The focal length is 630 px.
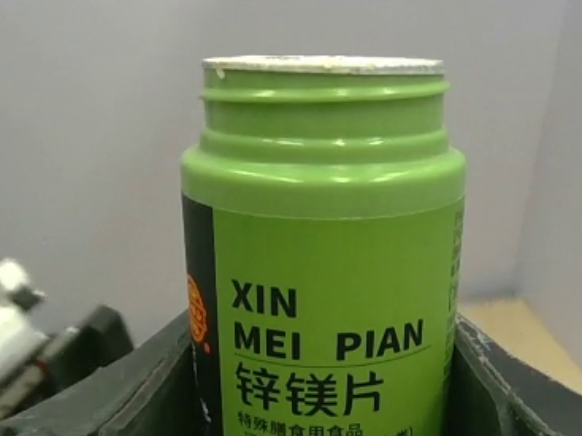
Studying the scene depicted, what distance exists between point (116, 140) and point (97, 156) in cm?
3.3

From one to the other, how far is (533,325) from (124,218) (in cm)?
62.4

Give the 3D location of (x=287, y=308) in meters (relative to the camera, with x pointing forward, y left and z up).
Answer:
(0.091, 0.000, -0.013)

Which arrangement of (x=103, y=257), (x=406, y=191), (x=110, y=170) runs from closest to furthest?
(x=406, y=191)
(x=110, y=170)
(x=103, y=257)

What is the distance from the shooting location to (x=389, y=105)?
0.088 m

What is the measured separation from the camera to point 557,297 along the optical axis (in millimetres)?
892

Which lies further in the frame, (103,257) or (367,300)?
(103,257)

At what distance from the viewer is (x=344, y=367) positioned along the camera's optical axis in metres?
0.092

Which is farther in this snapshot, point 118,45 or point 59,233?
point 59,233

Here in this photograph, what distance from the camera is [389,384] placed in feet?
0.312

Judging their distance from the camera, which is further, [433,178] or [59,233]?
[59,233]

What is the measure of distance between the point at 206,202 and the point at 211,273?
0.44 inches

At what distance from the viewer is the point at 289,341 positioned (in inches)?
3.61

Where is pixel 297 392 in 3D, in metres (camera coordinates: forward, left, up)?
(0.094, -0.001, -0.026)

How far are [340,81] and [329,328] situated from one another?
35 millimetres

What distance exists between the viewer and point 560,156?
0.852 m

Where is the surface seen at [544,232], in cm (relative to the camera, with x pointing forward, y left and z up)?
(91.2, -38.0, -2.1)

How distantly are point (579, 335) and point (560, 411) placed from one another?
85.8 cm

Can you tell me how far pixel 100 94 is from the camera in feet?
2.555

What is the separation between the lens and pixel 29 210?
83.8 cm

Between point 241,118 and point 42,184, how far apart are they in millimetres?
798

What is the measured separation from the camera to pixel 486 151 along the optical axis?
897 mm

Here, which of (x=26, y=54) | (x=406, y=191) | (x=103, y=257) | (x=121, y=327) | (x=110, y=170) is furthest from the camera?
(x=103, y=257)
